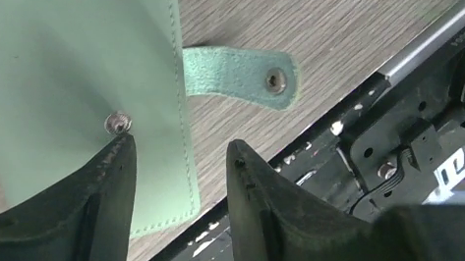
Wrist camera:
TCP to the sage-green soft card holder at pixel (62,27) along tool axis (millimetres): 21
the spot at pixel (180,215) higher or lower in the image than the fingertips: lower
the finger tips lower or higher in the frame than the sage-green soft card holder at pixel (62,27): lower
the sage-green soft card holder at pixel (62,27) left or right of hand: left
